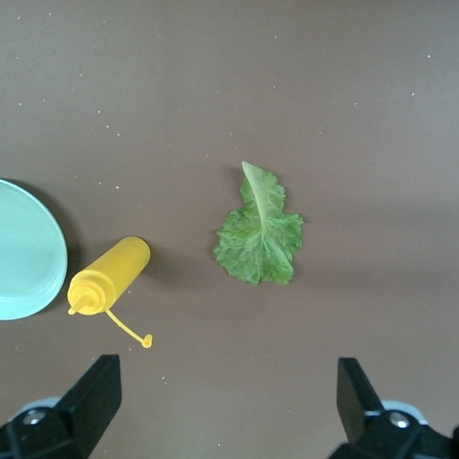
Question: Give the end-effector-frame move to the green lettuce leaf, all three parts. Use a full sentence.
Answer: The hand-frame displacement from the fingertips to the green lettuce leaf is 17 millimetres right, 16 millimetres up and 323 millimetres forward.

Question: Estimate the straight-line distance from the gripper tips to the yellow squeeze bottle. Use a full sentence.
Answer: The Euclidean distance from the gripper fingertips to the yellow squeeze bottle is 248 millimetres.

